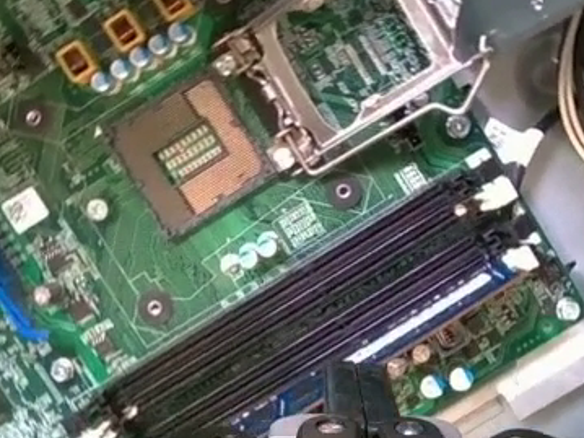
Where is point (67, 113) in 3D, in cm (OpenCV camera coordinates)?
(-7.4, -3.5, 21.4)

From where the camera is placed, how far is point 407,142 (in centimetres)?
20.3

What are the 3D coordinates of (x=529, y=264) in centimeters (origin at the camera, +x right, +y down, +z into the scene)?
(7.1, 1.4, 19.1)

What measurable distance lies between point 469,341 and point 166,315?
10.1 cm

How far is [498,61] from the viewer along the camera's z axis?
21.7 centimetres

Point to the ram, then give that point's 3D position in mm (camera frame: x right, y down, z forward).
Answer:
[431,316], at (42, 29, 194)

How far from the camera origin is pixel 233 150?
0.211 metres

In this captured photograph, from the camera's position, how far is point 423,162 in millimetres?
212

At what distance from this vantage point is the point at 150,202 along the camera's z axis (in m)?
0.214

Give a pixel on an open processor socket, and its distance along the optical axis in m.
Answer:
(187,152), 0.213 m

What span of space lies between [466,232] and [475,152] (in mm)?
27

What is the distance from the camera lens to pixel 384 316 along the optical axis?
21.0 centimetres

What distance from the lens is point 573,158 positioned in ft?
0.715

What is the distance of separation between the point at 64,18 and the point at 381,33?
104 millimetres

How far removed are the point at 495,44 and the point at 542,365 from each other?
0.377ft

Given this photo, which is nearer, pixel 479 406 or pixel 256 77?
pixel 256 77

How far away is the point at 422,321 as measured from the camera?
194mm
